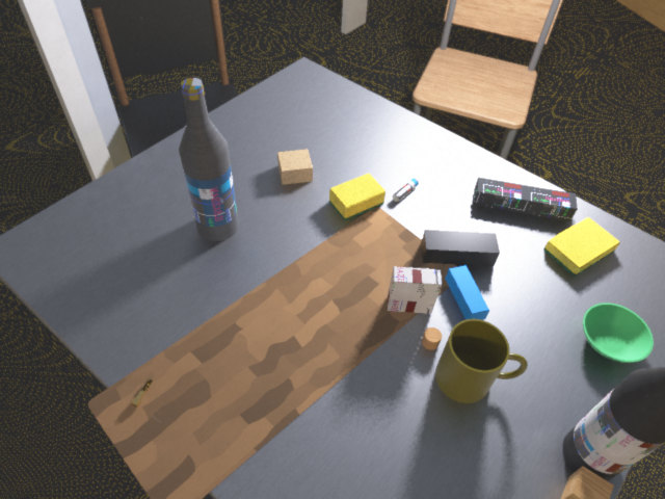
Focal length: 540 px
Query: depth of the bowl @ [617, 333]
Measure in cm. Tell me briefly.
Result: The bowl @ [617, 333] is at a depth of 87.5 cm.
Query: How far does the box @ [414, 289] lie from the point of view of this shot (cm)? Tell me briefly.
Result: Looking through the camera, the box @ [414, 289] is about 83.5 cm away.
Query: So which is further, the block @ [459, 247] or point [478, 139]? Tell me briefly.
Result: Measured from the camera, the farther of the block @ [459, 247] and point [478, 139] is point [478, 139].
